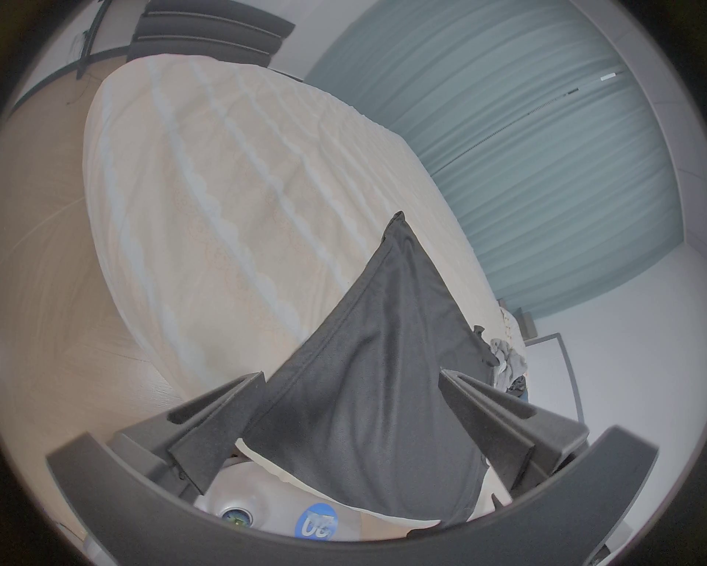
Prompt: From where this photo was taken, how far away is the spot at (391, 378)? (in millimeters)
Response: Depth: 203 mm.

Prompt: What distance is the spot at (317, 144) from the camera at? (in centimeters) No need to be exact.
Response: Close to 28 cm.

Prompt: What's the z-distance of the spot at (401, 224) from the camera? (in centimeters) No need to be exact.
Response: The camera is 37 cm from the spot at (401, 224).

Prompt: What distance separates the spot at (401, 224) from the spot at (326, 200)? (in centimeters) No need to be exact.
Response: Roughly 19 cm in a straight line.

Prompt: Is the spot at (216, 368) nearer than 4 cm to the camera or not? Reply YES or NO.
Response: NO

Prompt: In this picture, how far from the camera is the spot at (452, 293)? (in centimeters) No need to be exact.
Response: Its depth is about 47 cm.

